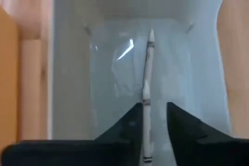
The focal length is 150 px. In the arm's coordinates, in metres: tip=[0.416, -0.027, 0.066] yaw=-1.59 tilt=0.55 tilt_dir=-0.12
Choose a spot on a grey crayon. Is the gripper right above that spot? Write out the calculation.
Grey crayon: at (148, 78)
Where the gripper would land: (147, 111)
Offset right in the image ≈ 0.001 m
Offset up in the image ≈ 0.038 m
Image right, in the arm's axes = (cos(yaw), sin(yaw)) = (cos(-1.59), sin(-1.59)) = (-0.019, -1.000)
Image up, in the arm's axes = (-sin(yaw), cos(yaw)) = (1.000, -0.019)
Move = offset right × image right + offset up × image up = 0.001 × (-0.019, -1.000) + 0.038 × (1.000, -0.019) = (0.038, -0.002) m
Goal = tip + move = (0.416, -0.027) + (0.038, -0.002) = (0.454, -0.029) m
Distance to move = √(0.038² + (-0.002)²) = 0.038 m
Lined up (within 0.02 m)? 0.038 ≥ 0.02, so no
